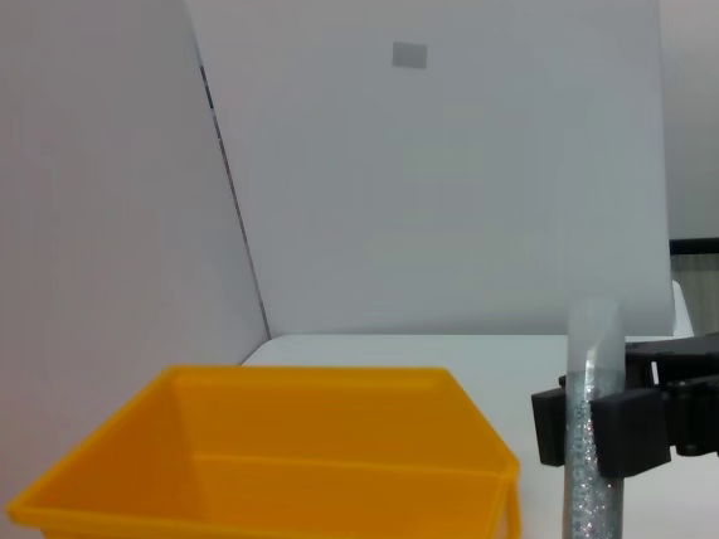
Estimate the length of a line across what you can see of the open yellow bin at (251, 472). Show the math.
Actual size: about 24.4 cm
Edges: (50, 469), (519, 469)
Size in the image = 519 - 50 = 469 px
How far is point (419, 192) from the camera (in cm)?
69.9
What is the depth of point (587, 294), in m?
0.696
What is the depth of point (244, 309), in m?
0.757
